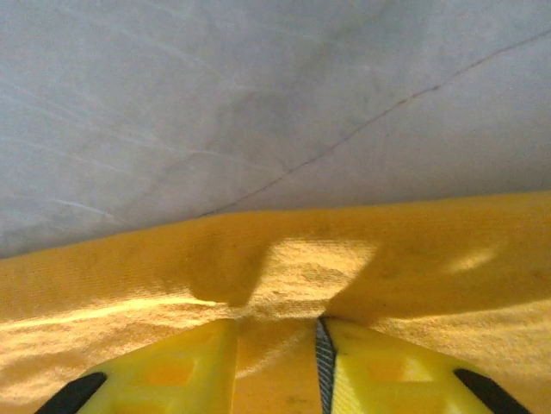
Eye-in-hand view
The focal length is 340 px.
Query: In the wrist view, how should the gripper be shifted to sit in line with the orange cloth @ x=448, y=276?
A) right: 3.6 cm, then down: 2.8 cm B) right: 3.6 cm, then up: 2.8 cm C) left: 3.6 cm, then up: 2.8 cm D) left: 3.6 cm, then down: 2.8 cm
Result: B) right: 3.6 cm, then up: 2.8 cm
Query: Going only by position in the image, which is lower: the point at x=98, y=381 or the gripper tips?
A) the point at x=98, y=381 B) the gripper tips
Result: A) the point at x=98, y=381
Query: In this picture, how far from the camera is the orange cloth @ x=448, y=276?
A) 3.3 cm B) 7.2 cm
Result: B) 7.2 cm
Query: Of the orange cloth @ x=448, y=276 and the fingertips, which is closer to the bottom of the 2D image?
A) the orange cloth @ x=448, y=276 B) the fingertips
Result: B) the fingertips
